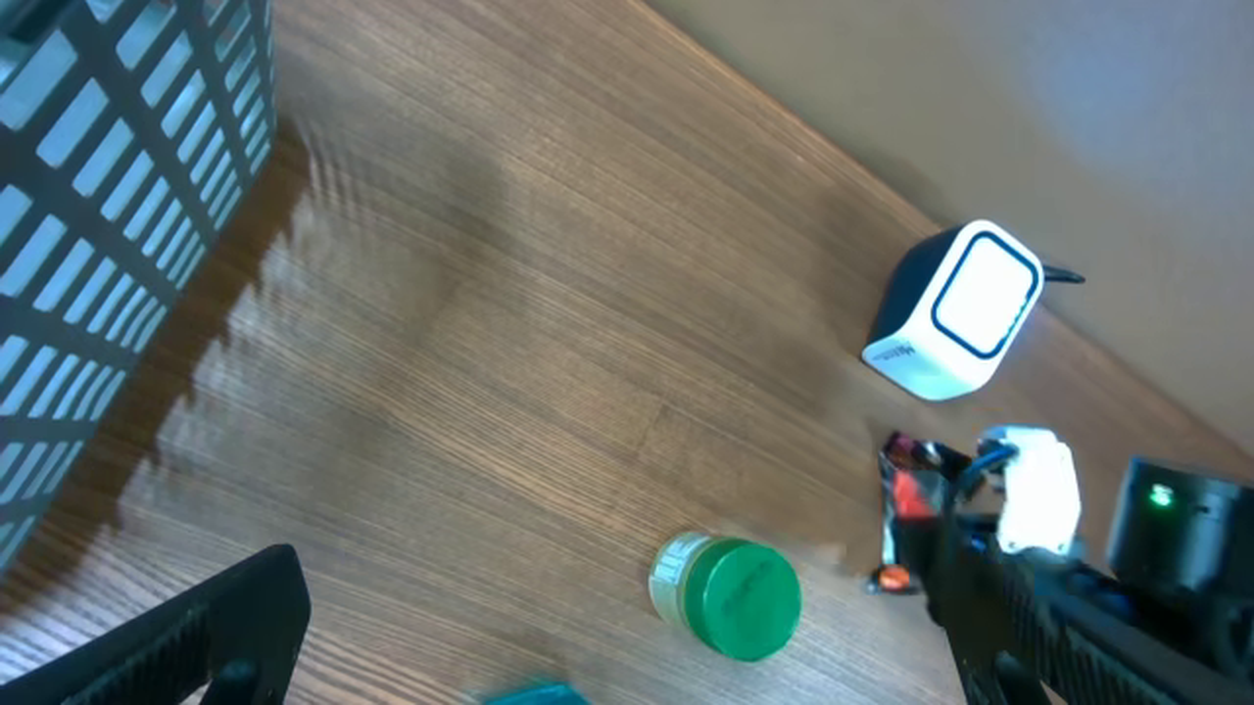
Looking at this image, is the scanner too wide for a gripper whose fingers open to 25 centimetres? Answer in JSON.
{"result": false}
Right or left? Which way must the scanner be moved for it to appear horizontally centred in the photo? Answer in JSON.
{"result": "left"}
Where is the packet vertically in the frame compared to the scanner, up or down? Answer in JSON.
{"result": "down"}
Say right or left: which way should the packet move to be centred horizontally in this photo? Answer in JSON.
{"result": "left"}
